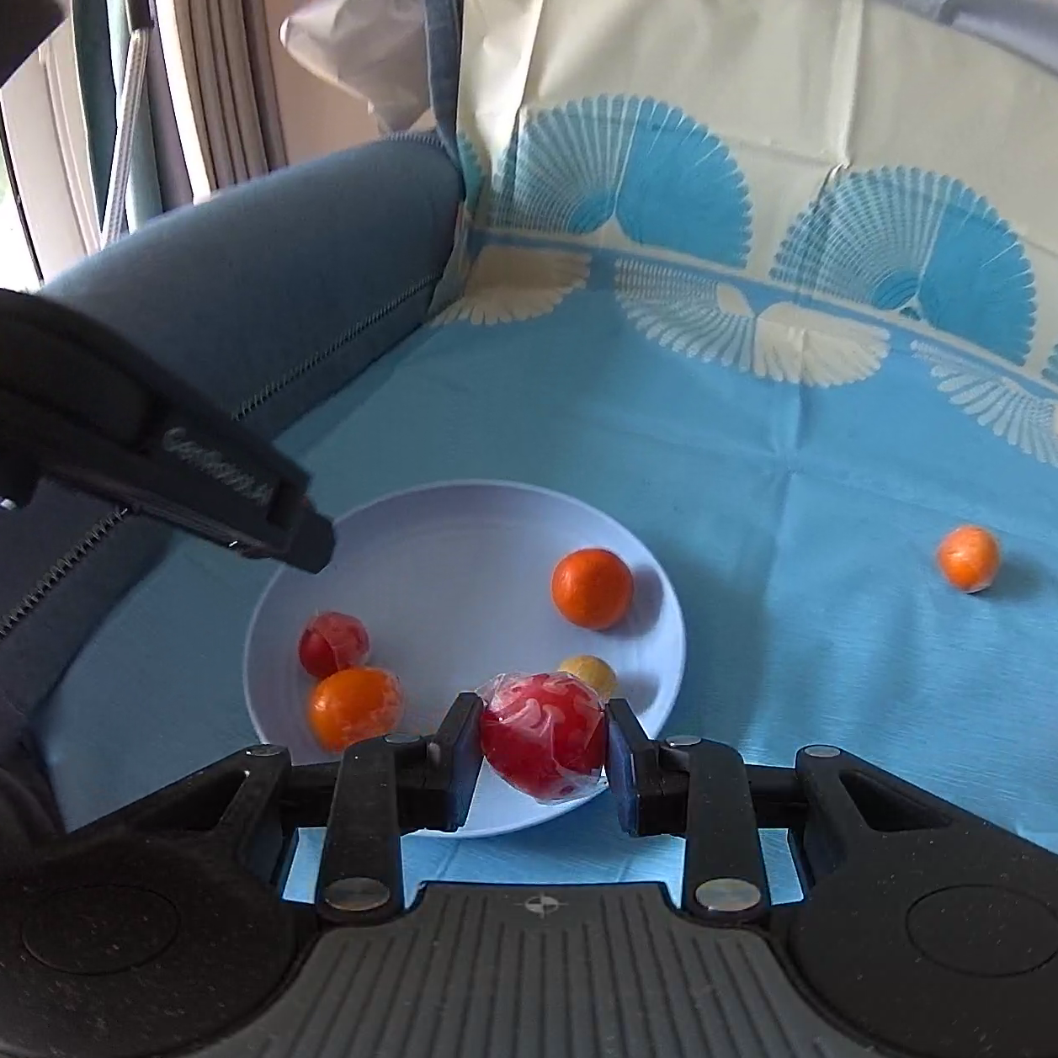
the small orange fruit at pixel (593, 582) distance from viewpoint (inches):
11.1
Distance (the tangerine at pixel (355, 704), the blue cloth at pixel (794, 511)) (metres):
0.270
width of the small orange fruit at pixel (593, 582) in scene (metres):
0.037
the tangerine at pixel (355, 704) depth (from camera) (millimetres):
237
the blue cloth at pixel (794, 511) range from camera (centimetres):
35.9
